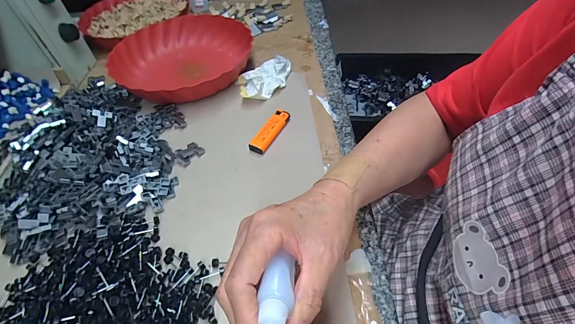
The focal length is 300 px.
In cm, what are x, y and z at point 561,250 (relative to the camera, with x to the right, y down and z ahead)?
(14.8, 4.8, 16.4)

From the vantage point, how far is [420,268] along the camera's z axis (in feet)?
1.052

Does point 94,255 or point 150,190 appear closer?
point 94,255

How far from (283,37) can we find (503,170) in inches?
20.39

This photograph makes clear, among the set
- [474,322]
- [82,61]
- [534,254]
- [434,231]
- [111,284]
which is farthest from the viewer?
[82,61]

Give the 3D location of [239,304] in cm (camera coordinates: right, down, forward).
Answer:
(-2.8, 8.4, 17.9)

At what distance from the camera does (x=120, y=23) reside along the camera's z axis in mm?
660

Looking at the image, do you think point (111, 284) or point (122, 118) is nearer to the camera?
point (111, 284)

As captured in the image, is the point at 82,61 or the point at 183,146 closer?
the point at 183,146

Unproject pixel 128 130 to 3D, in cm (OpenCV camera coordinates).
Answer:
(-23.0, -4.5, 43.8)

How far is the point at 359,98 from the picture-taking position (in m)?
0.862

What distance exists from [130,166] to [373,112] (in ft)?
2.073

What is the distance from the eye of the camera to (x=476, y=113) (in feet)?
0.983

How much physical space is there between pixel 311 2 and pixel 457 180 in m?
0.668

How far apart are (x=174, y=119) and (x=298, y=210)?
0.319 m

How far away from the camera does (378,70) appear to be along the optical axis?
2.935 feet

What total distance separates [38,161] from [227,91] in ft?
0.915

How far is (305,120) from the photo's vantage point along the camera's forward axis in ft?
1.492

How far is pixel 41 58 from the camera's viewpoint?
0.505 m

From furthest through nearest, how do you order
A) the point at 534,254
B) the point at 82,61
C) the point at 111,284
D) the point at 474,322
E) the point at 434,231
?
1. the point at 82,61
2. the point at 434,231
3. the point at 111,284
4. the point at 474,322
5. the point at 534,254

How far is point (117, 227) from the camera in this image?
1.095 feet

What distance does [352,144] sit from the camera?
426mm

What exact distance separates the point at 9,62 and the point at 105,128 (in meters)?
0.230
